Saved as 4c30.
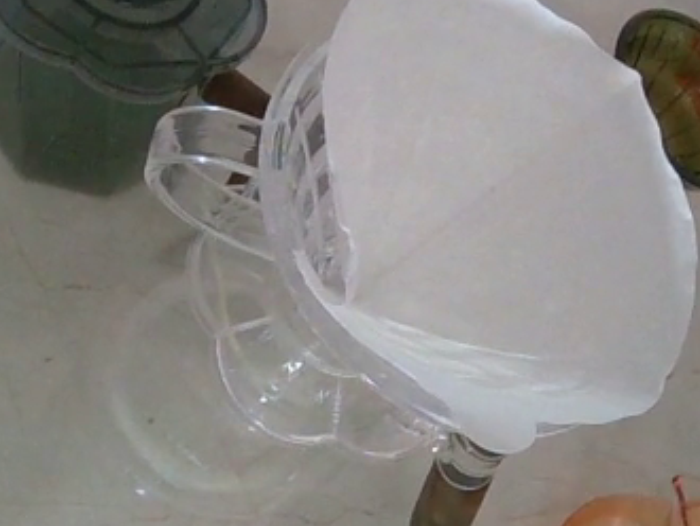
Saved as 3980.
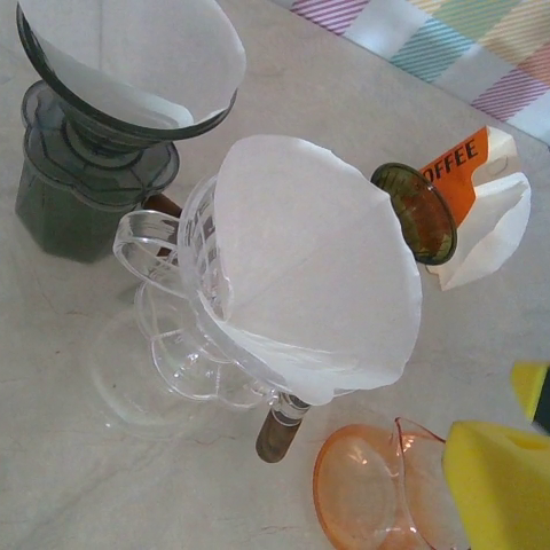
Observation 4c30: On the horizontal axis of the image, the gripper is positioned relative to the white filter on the left.
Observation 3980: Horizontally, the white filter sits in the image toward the left.
